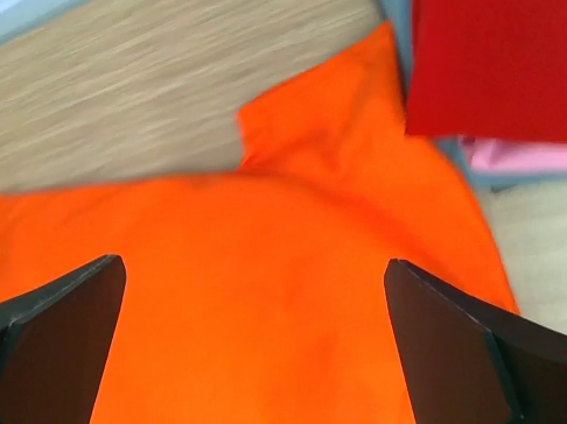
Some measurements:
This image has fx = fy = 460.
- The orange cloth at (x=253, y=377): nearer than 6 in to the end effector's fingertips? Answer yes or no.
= no
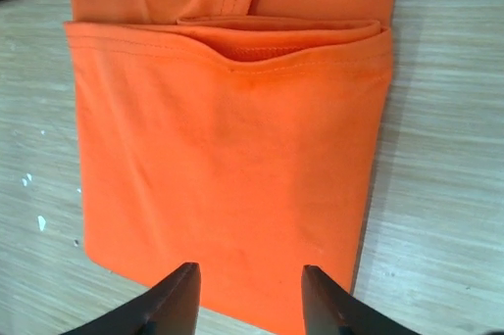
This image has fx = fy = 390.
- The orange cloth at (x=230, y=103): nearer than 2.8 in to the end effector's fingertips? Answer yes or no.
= no
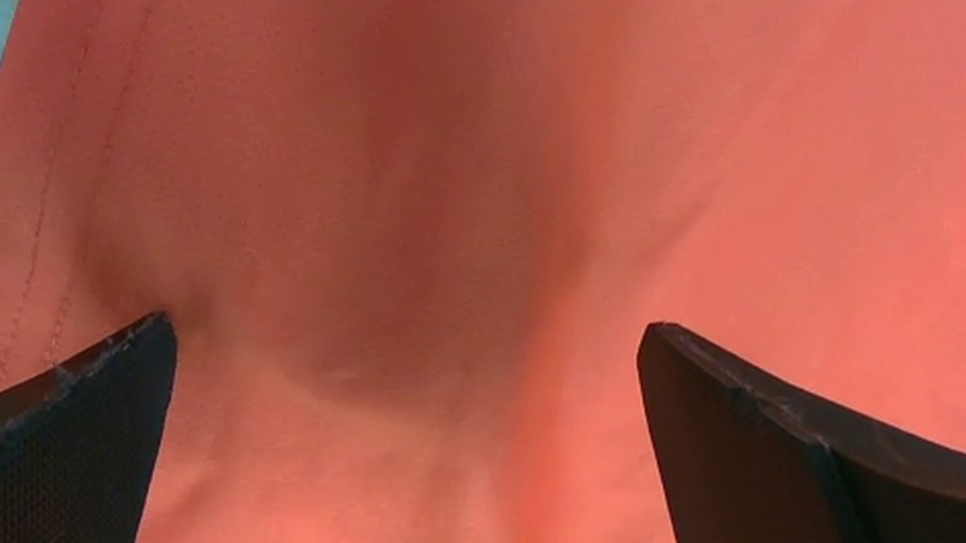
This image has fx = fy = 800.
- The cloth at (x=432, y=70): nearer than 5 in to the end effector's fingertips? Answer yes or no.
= yes
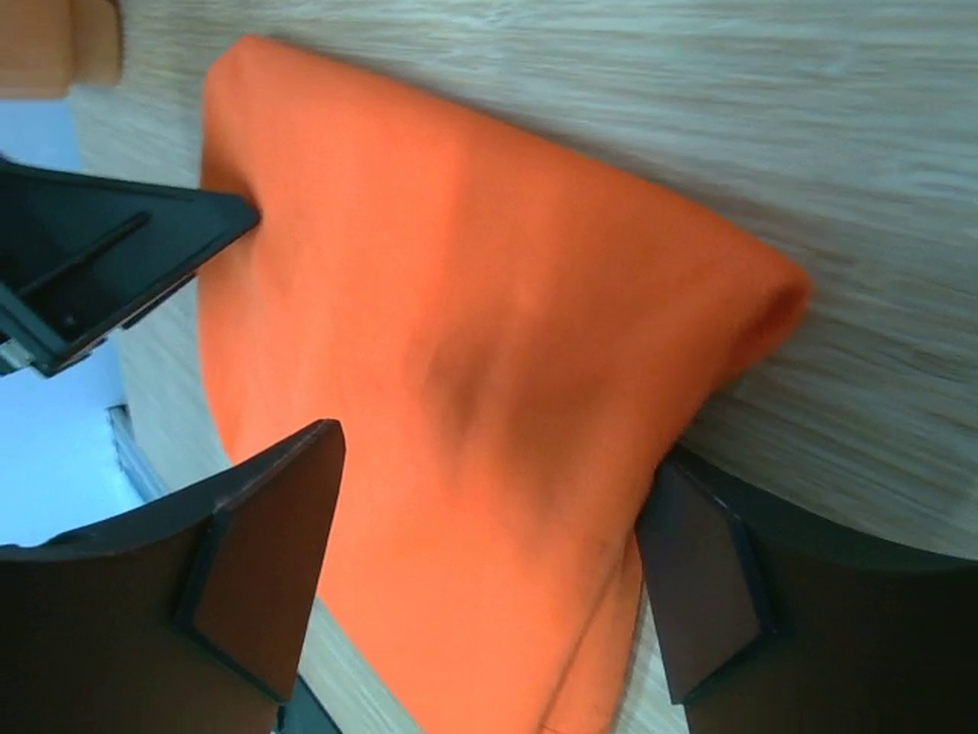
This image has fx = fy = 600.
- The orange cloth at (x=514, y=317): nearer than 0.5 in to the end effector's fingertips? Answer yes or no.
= no
